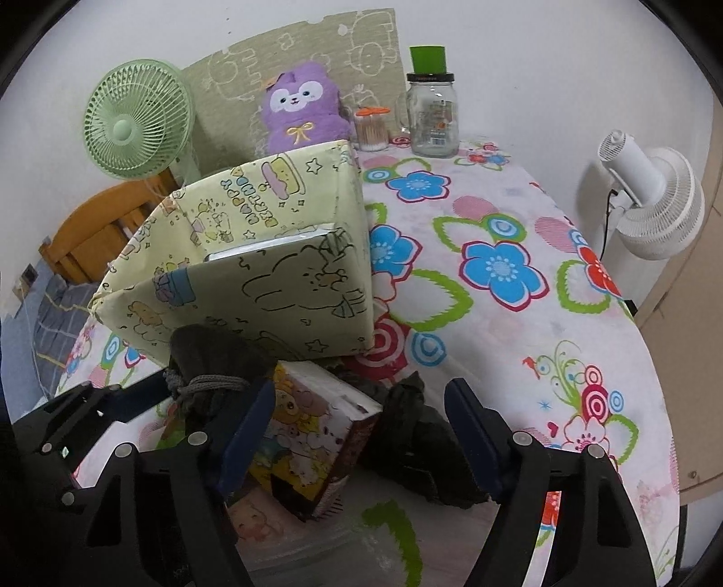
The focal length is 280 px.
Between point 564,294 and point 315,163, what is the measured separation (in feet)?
0.786

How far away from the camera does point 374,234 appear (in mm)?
267

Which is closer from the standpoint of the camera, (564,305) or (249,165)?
(564,305)

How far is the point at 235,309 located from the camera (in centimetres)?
13.7

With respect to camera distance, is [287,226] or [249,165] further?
[287,226]

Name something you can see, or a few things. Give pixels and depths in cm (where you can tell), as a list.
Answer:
- white fan (651,203)
- cartoon tissue pack (312,429): 10.9 cm
- box (289,289): 12.9 cm
- black cloth (420,443): 11.6 cm

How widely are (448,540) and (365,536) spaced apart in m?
0.045

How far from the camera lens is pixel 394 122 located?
1.416 feet

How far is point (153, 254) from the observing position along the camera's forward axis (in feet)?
0.647

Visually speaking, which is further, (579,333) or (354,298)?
(579,333)

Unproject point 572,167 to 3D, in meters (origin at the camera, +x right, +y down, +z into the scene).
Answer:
(0.510, -0.339, 0.455)

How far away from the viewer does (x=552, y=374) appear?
14.9cm

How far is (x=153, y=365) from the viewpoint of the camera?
0.210 metres

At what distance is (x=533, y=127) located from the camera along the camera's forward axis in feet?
1.339

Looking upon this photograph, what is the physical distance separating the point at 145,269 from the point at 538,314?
1.057ft

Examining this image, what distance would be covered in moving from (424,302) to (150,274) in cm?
23.2

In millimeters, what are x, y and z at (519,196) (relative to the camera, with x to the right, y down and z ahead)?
(199, -140, 284)

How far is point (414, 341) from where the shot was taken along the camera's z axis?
0.611 ft
